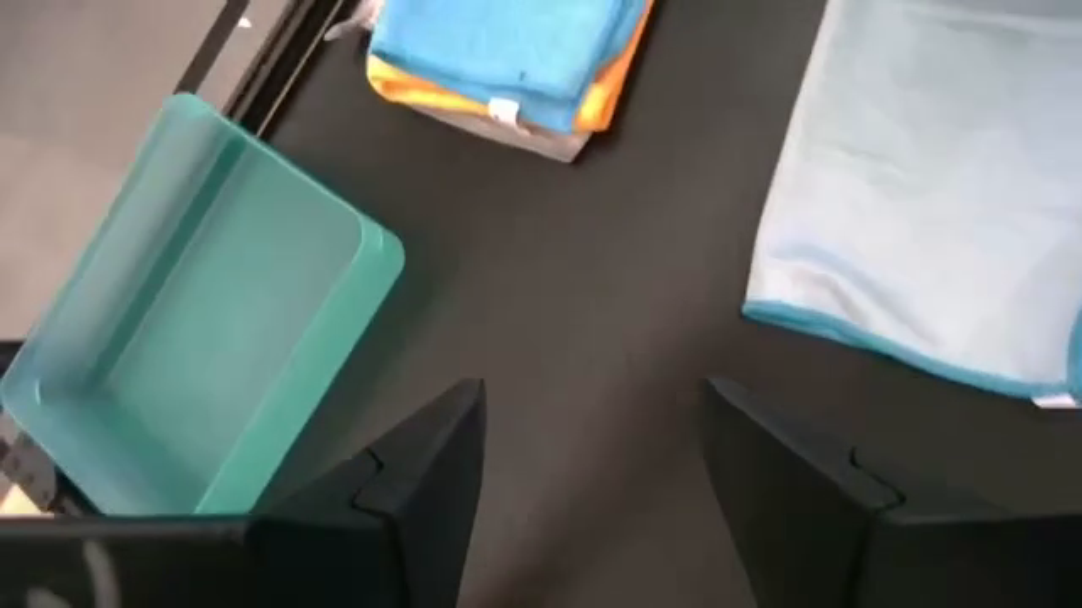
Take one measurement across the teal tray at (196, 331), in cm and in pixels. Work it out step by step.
True size ≈ 26.5 cm
Opposite edges: (88, 497), (295, 168)
Size in pixels = √((295 − 88)² + (497 − 168)²) = 389 px
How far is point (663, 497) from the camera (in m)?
0.328
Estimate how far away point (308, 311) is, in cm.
39.5
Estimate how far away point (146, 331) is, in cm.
43.1
